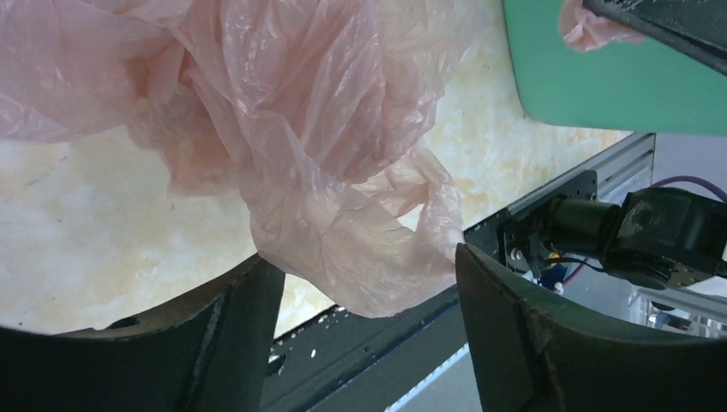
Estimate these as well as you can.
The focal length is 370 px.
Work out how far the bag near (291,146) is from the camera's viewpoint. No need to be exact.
0.11 m.
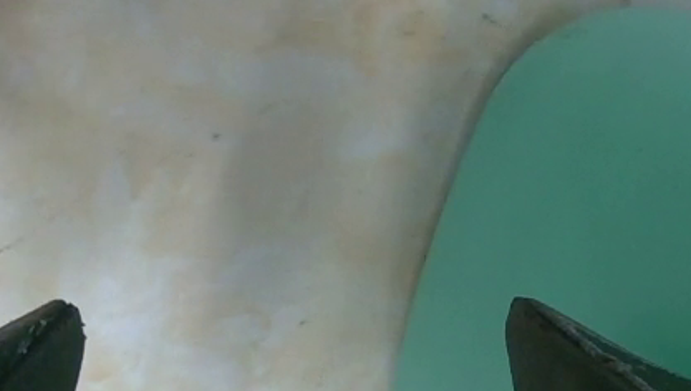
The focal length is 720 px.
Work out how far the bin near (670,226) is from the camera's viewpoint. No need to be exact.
0.16 m.
